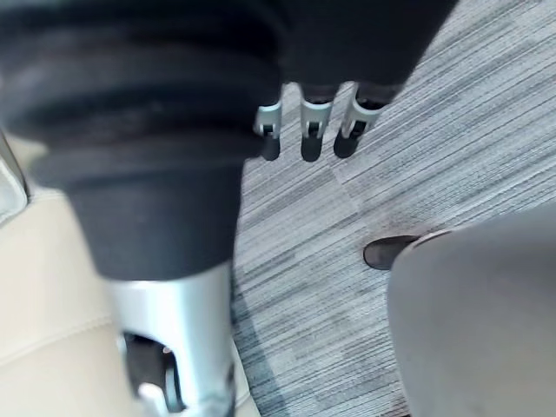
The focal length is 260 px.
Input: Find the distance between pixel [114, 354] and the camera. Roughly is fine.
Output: Somewhere near 32 cm.
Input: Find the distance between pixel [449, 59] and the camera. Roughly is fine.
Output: Somewhere near 58 cm.
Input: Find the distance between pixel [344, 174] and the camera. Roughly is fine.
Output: Somewhere near 61 cm.
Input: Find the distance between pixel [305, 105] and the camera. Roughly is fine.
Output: Somewhere near 14 cm.
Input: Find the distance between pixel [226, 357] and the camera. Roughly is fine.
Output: Somewhere near 7 cm.
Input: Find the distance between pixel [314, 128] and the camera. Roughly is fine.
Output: Somewhere near 16 cm.
